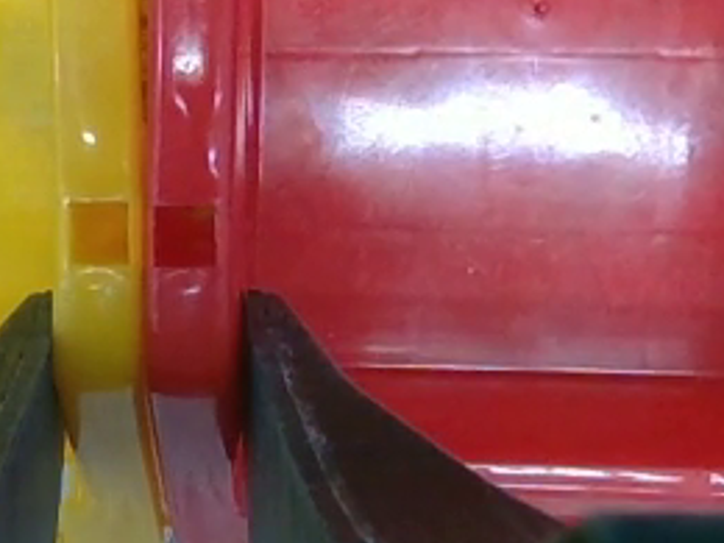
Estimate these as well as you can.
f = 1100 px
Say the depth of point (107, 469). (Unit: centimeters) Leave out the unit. 13.0
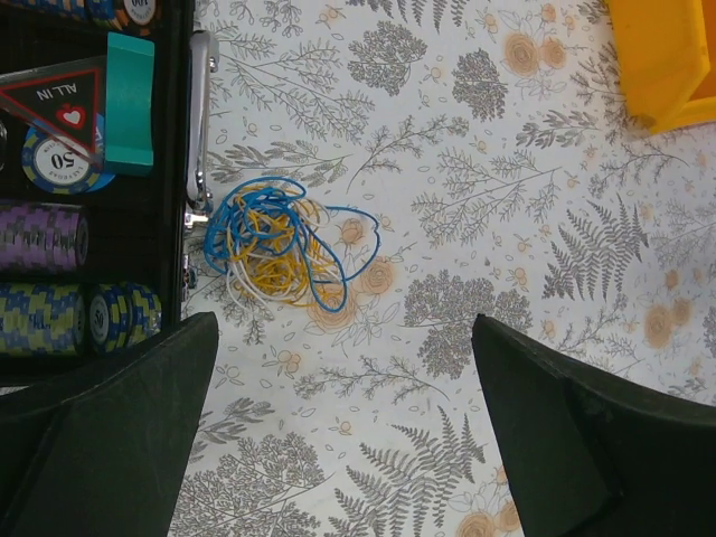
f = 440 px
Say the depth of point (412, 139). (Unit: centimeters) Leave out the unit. 35.4
